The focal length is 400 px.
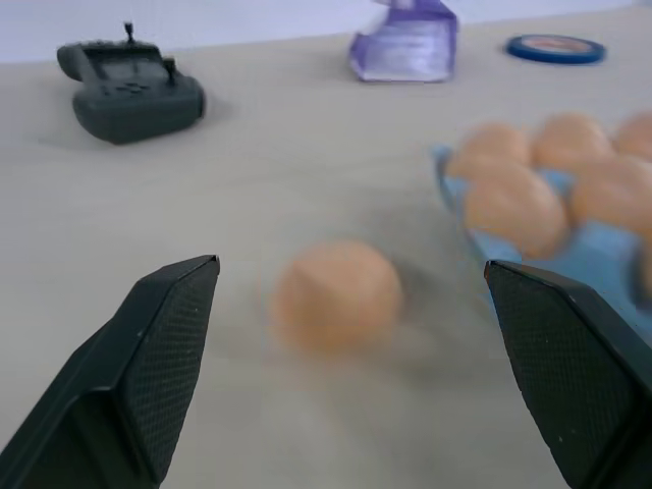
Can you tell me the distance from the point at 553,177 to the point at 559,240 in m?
0.036

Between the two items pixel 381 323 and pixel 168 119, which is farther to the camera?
pixel 168 119

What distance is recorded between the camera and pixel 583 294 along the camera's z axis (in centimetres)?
7.2

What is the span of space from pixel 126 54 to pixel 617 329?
444mm

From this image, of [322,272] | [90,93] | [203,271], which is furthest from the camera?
[90,93]

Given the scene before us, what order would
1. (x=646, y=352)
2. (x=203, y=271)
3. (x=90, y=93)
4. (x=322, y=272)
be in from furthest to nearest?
(x=90, y=93)
(x=322, y=272)
(x=203, y=271)
(x=646, y=352)

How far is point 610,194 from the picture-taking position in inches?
6.19

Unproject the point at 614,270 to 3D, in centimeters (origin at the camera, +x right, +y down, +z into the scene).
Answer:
(10.3, 0.9, 14.1)

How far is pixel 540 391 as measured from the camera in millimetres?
77

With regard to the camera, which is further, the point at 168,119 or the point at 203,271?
the point at 168,119

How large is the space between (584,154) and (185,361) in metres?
0.193

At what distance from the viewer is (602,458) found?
6.2 centimetres

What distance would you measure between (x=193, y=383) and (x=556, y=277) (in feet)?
0.256

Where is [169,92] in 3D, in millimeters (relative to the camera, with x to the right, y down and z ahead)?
(-125, -124, 320)

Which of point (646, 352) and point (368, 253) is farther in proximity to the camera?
point (368, 253)

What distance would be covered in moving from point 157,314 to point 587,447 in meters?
0.074

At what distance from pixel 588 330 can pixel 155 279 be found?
77mm

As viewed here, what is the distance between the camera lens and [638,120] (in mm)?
207

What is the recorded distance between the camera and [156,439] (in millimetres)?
65

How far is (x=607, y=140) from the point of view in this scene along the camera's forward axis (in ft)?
0.652

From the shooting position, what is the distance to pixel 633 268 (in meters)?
0.143

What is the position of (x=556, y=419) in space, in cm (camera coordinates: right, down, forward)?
(4.2, 3.2, 7.2)

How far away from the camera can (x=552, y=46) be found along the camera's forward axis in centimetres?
50.4
